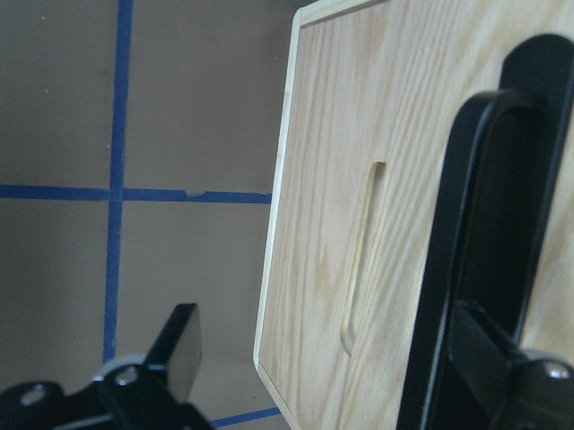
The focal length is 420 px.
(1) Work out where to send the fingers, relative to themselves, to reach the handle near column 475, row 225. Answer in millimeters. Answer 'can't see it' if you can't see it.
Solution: Right 52 mm / up 36 mm / back 3 mm.
